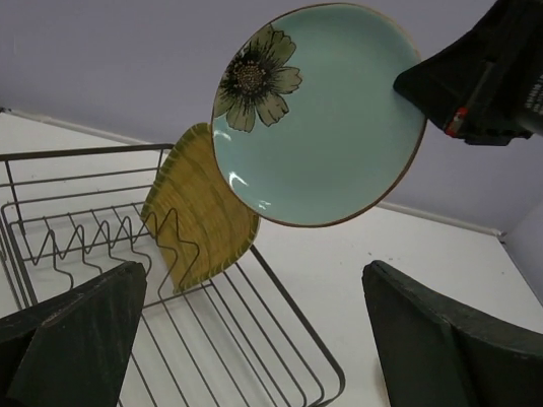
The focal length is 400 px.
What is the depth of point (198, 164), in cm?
48.1
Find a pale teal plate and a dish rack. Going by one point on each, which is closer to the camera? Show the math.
Pale teal plate: at (315, 133), depth ≈ 35.6 cm
Dish rack: at (231, 366), depth ≈ 48.3 cm
Compare the depths: 35.6 < 48.3
Answer: pale teal plate
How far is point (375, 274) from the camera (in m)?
0.14
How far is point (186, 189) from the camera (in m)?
0.50
